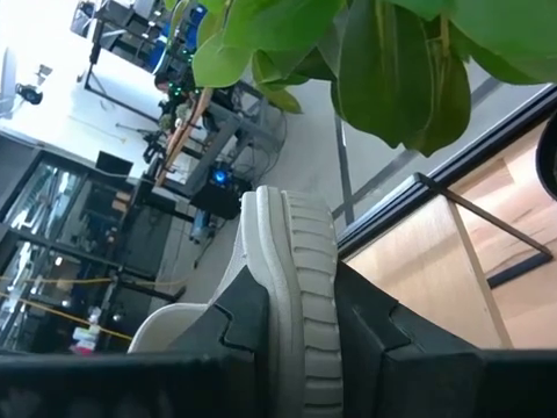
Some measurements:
the slide at (296, 289) distance from lens (inches) = 3.3
pixel (380, 210) distance from lens (inches) = 22.7
pixel (150, 91) distance from lens (inches) = 170.0
